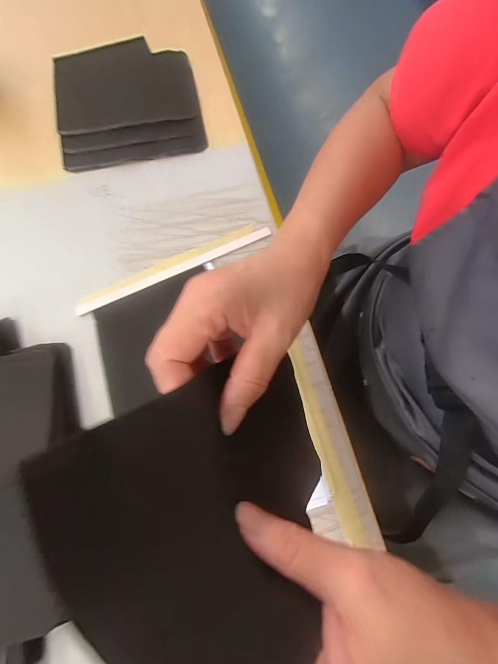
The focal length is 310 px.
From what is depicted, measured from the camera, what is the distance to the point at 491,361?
0.204m

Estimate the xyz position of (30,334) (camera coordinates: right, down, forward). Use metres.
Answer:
(-0.220, 0.002, 0.311)

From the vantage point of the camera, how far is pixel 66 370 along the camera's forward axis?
11.85 inches

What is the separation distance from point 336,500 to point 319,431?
59 mm

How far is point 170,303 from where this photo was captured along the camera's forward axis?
0.330 m

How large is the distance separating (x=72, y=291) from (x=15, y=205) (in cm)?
13.6

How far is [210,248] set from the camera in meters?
0.336

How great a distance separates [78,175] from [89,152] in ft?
0.102

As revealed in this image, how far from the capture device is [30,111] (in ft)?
1.321

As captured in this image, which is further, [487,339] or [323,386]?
[323,386]

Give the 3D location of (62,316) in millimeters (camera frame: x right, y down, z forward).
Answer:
(-191, -16, 315)

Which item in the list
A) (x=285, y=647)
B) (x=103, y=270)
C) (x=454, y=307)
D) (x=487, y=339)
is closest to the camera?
(x=285, y=647)

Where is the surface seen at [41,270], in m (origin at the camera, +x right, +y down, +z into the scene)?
(-0.221, -0.065, 0.329)

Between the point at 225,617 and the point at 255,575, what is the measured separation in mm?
25

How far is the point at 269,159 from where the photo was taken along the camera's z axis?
1515 millimetres

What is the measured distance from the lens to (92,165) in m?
0.358

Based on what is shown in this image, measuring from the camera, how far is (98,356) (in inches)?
12.05

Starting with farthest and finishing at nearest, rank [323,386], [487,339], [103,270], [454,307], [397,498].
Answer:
[397,498], [103,270], [323,386], [454,307], [487,339]

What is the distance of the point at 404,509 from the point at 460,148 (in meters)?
0.360

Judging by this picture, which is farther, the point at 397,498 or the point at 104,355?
the point at 397,498

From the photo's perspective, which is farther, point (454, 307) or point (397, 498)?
point (397, 498)

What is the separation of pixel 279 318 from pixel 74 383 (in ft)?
0.754

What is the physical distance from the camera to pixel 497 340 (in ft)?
0.649
